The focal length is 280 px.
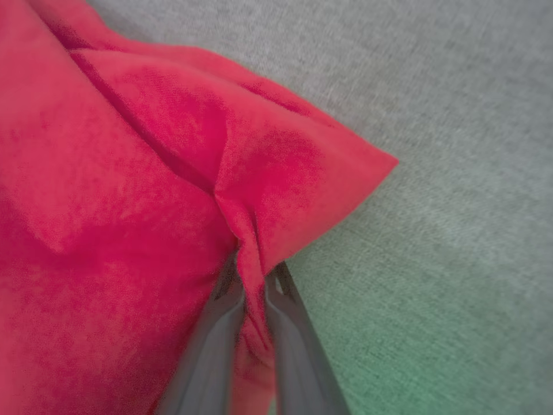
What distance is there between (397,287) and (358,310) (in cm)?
1.4

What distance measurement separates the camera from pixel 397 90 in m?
0.099

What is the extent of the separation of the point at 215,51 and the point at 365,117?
6.3 cm

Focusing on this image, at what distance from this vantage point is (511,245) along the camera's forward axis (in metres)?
0.091

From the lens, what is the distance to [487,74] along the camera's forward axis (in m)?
0.096

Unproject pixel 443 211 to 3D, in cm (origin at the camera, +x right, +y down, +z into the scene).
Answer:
(5.2, 0.1, 9.4)

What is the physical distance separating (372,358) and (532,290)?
0.052 metres

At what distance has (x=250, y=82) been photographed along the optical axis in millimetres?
101

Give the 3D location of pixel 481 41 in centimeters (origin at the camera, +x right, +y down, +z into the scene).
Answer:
(6.8, -5.5, 9.8)

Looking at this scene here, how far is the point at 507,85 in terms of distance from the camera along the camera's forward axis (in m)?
0.095

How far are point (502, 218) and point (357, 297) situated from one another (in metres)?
0.050

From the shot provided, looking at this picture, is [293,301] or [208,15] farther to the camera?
[208,15]

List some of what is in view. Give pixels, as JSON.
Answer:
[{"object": "garment", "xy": [84, 202]}]

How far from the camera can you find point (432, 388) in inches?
3.62

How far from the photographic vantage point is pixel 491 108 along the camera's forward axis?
0.312ft

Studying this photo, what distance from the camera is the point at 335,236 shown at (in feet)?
0.322
